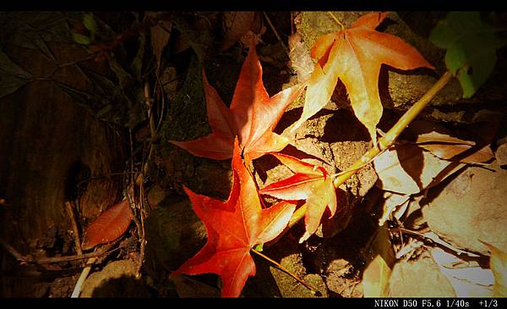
Input: Find the distance between the red maple leaf located at (235, 229) and the camera.
Output: 6.8 inches.
Input: Find the distance between the dry brown leaf located at (411, 169) and the camera.
Output: 8.0 inches.
Input: Find the distance between the maple leaf stem located at (383, 140) and the camera.
Output: 7.0 inches.
Input: Find the distance between the thin twig located at (436, 240) and the camera.
Output: 8.8 inches.
Input: Find the distance between pixel (329, 251) and the camera.
Output: 8.3 inches.
Input: Find the distance between pixel (293, 251) and the camera.
Output: 7.5 inches.
Input: Which one is more in the foreground, pixel (348, 70) or pixel (97, 82)?
Output: Pixel (348, 70).
